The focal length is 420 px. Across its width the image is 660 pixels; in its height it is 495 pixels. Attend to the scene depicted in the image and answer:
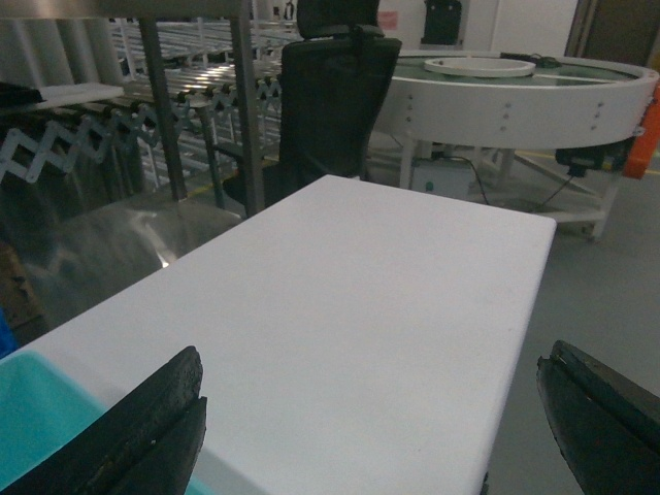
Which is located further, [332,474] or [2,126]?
[2,126]

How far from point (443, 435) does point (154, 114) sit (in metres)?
1.614

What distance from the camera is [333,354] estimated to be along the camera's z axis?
0.460 metres

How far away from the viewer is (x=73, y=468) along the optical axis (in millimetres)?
64

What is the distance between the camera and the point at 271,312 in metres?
0.523

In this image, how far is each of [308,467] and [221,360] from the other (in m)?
0.161

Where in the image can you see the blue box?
(41,414)

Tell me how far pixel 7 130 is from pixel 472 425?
57.60 inches

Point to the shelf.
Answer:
(245,103)

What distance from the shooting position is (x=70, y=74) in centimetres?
186.3

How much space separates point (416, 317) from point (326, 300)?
11.7cm

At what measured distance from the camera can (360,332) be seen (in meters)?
0.492

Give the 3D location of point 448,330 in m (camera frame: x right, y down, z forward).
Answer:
(0.128, 0.086, 0.496)

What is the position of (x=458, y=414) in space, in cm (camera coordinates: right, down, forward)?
(11.1, 14.7, 39.1)

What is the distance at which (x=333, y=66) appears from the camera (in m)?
1.205

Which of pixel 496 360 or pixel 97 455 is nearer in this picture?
pixel 97 455

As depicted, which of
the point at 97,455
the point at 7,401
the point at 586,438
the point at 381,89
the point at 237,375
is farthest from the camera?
the point at 381,89

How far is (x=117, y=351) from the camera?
461 millimetres

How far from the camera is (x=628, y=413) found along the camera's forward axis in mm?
77
